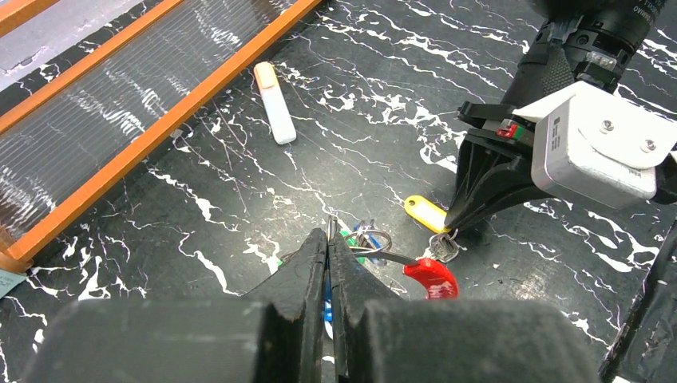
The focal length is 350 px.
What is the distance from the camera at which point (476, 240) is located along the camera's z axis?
12.06 inches

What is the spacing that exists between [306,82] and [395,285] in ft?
0.841

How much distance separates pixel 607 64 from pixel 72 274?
452 millimetres

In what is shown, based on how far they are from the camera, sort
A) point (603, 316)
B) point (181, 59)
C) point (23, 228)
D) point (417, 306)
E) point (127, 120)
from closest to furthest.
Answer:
point (417, 306) → point (603, 316) → point (23, 228) → point (127, 120) → point (181, 59)

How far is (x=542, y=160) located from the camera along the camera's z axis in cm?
15.6

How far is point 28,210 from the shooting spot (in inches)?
14.10

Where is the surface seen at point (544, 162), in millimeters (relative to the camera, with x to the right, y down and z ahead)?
(95, -15, 154)

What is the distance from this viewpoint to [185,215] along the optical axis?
13.49 inches

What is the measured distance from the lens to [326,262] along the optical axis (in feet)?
0.346

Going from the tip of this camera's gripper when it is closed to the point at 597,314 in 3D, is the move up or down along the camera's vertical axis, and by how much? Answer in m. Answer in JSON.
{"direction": "down", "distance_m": 0.077}

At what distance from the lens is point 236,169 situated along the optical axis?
36.3cm

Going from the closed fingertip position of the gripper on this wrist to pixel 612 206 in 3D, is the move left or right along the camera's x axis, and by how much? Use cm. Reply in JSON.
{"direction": "right", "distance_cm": 12.7}

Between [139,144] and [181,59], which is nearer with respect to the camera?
[139,144]

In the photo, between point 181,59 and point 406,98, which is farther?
point 181,59

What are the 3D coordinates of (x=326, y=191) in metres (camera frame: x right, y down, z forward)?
(-0.005, -0.003, 0.341)

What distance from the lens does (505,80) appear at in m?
0.388

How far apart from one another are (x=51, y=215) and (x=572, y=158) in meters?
0.414

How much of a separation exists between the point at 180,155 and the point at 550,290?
38.0 centimetres

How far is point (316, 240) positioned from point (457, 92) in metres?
0.328

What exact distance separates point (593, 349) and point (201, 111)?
439mm

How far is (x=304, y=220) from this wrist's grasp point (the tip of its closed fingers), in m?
0.182

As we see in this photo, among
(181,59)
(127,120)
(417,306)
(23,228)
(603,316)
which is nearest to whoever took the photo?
(417,306)

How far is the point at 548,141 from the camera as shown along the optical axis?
0.514 ft

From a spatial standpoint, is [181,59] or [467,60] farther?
[181,59]

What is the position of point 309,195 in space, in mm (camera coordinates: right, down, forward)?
(-23, 1, 341)

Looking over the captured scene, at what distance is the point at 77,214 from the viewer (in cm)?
33.1

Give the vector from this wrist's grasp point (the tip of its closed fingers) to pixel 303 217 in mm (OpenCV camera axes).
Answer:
(-25, 4, 182)
